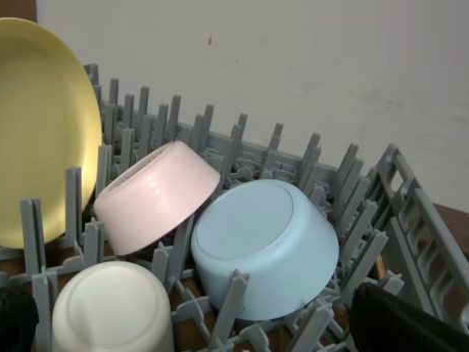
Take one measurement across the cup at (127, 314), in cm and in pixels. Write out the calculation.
Physical span ≈ 5.6 cm
Edges: (53, 314), (170, 314)
Span in pixels = 170 - 53 = 117 px
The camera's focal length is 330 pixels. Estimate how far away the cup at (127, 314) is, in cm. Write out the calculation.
Depth = focal length · physical span / span in pixels = 330 · 5.6 / 117 = 15.8 cm
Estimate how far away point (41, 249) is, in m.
0.26
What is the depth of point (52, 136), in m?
0.32
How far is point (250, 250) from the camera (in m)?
0.23
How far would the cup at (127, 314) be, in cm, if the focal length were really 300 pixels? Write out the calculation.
Depth = focal length · physical span / span in pixels = 300 · 5.6 / 117 = 14.4 cm
